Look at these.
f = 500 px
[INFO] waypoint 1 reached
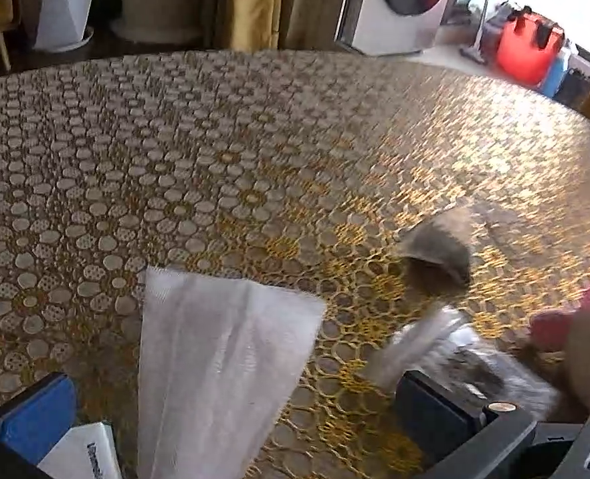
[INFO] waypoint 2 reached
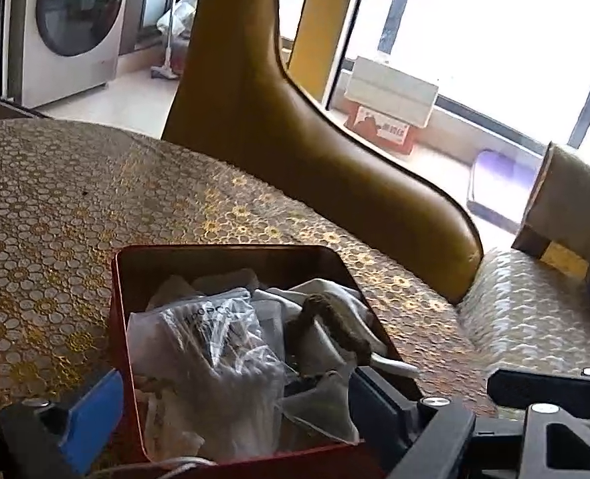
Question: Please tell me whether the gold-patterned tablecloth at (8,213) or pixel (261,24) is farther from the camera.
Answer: pixel (261,24)

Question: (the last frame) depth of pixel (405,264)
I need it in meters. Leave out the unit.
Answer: 0.813

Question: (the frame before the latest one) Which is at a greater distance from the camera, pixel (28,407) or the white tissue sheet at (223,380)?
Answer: white tissue sheet at (223,380)

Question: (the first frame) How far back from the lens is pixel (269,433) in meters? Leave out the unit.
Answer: 0.201

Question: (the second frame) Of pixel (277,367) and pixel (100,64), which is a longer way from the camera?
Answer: pixel (100,64)

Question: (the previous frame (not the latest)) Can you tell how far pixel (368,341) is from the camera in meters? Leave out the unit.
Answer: 0.259

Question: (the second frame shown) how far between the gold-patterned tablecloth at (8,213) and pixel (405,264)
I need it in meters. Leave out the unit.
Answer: 0.603

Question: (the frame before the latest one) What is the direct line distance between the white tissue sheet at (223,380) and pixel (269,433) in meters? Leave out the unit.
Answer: 0.031

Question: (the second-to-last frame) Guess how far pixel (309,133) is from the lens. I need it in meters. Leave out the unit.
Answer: 0.394

